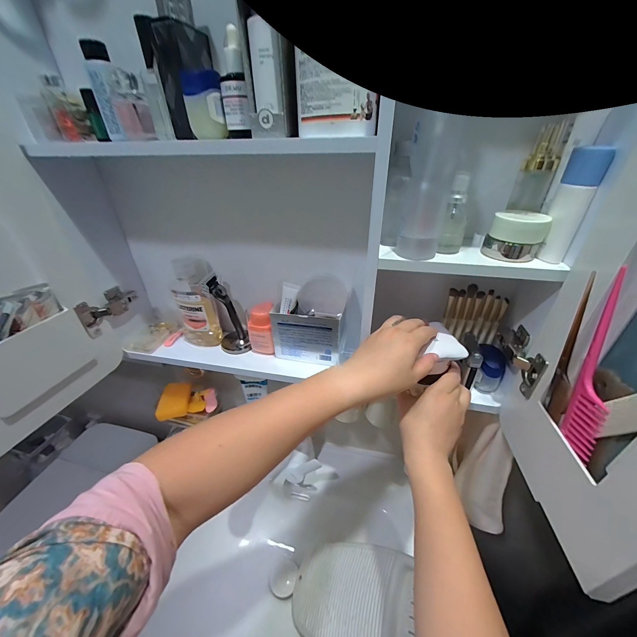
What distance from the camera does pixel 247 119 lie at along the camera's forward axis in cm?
29.8

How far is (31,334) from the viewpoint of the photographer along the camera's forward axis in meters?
0.38

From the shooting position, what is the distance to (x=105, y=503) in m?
0.21

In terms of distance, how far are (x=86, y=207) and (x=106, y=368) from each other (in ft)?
0.90

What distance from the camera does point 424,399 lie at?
14.30 inches

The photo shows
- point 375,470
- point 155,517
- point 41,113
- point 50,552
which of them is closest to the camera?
point 50,552

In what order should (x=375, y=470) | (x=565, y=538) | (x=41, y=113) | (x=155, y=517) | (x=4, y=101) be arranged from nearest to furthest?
(x=155, y=517) < (x=565, y=538) < (x=4, y=101) < (x=41, y=113) < (x=375, y=470)

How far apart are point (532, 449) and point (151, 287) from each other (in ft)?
2.30

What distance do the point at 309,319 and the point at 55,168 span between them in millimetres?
411

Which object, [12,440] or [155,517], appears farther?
[12,440]

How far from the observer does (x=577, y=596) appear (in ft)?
1.88

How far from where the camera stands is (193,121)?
0.30 meters

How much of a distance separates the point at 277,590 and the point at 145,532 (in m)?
0.59

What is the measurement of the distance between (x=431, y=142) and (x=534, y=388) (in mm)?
305

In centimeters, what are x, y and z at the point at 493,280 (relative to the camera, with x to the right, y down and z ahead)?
(24.8, -5.3, 38.8)

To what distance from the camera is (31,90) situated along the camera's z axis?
0.36 m

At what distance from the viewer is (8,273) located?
439 millimetres

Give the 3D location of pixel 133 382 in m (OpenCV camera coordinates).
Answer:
(-0.927, 0.320, 1.378)

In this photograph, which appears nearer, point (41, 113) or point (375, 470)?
point (41, 113)

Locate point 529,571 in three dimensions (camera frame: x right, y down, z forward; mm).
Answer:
(562, 676, 732)

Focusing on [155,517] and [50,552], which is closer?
[50,552]

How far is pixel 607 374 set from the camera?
0.828 feet

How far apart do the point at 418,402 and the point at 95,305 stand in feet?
1.78
